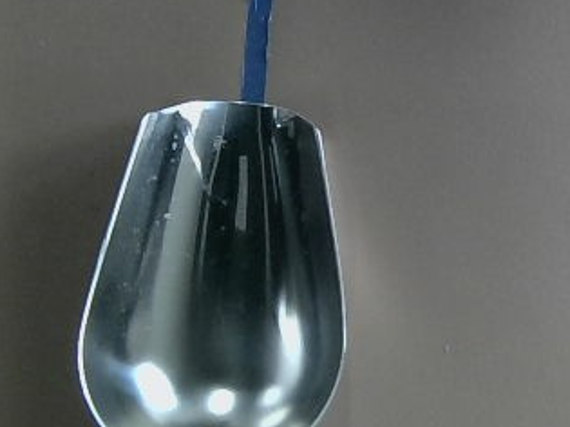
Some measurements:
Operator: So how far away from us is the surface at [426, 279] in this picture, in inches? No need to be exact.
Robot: 14 in
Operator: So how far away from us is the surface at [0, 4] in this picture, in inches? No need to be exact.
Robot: 15 in
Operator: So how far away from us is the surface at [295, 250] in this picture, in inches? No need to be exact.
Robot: 13 in
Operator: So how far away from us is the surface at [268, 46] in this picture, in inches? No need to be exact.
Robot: 14 in
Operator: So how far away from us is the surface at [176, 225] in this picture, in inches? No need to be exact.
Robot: 13 in
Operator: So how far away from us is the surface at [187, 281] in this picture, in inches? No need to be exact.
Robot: 13 in
